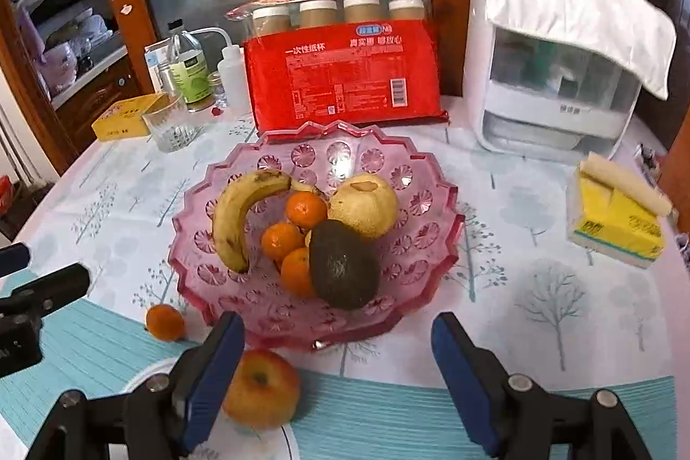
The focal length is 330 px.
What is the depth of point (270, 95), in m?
0.44
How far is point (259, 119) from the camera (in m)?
0.47
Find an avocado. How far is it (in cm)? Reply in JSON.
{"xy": [343, 265], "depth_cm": 24.8}
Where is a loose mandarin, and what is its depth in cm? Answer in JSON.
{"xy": [165, 322], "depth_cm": 27.0}
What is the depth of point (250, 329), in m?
0.23
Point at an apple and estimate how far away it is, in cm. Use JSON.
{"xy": [262, 389], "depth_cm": 20.8}
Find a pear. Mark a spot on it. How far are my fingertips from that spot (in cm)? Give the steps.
Where the fingertips would meet: at (340, 319), depth ≈ 12.9 cm
Pear: at (366, 203), depth ≈ 29.1 cm
Forward = object depth − fingertip depth = 29.1 − 12.9 = 16.2 cm
Right of the fingertips ≈ 2.5 cm
Down from the fingertips ≈ -5.9 cm
Straight-line distance = √(forward² + right² + down²) = √(16.2² + 2.5² + (-5.9)²) = 17.4 cm
